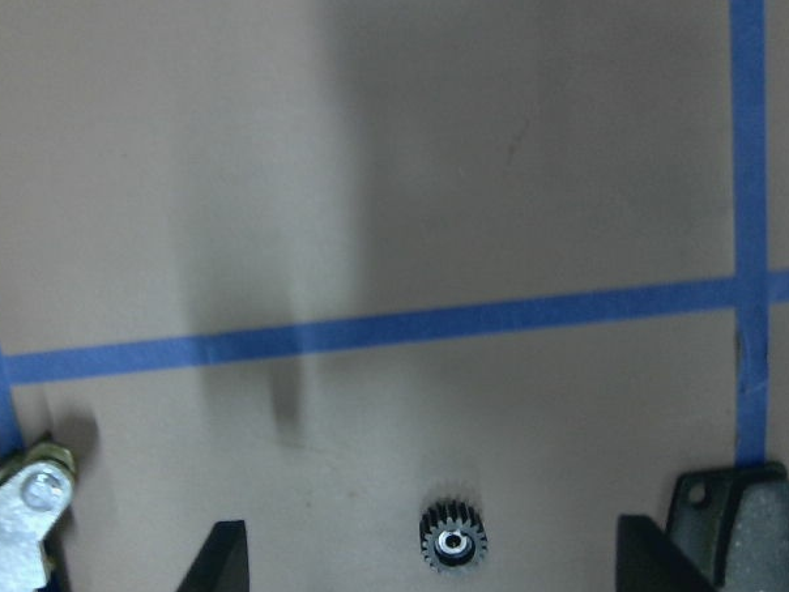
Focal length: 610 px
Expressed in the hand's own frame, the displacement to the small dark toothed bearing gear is 1 centimetre right, 2 centimetres down and 4 centimetres forward.
